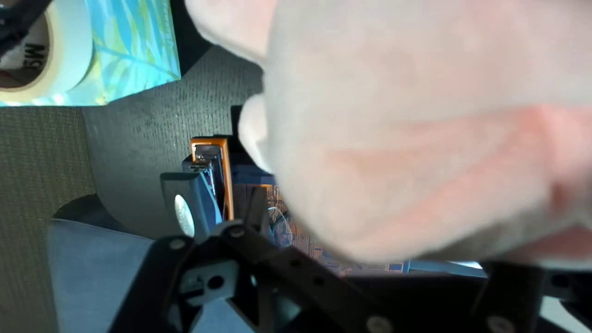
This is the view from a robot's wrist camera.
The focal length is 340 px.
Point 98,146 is 0 mm above the work surface.
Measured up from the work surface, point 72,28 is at 149 mm.
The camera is 353 mm above the work surface.
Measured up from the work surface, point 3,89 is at 159 mm.
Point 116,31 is 105 mm above the work surface.
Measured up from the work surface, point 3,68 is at 157 mm.
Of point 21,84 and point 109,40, point 21,84 is higher.
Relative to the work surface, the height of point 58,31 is 157 mm.
